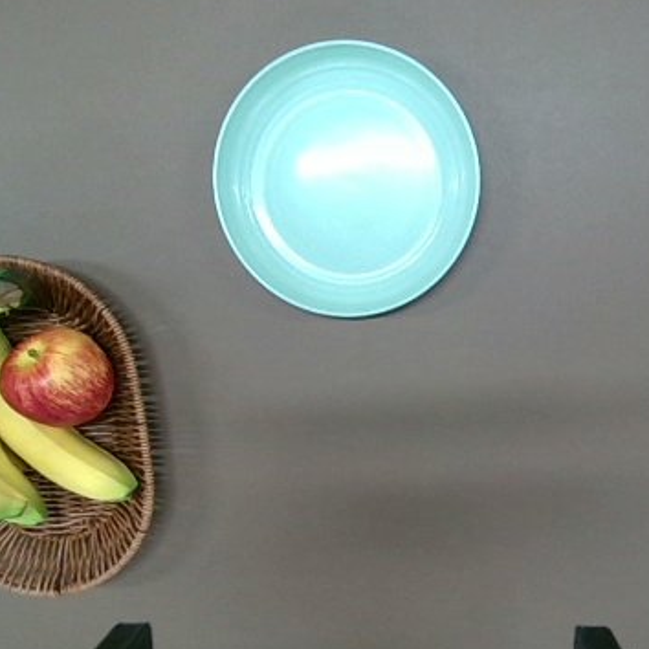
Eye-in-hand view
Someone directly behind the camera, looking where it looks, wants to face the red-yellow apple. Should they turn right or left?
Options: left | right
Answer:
left
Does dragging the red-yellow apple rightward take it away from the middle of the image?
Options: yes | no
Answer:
no
